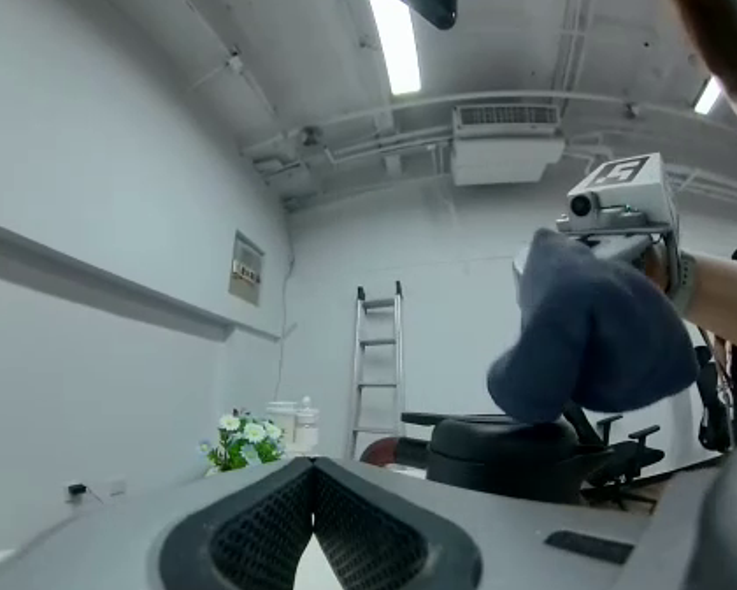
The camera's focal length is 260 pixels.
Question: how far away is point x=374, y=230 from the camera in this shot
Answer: 2.80 metres

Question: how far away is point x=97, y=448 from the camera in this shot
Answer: 0.72 metres

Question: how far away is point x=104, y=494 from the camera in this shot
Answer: 0.67 metres

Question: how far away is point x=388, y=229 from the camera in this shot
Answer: 2.78 metres

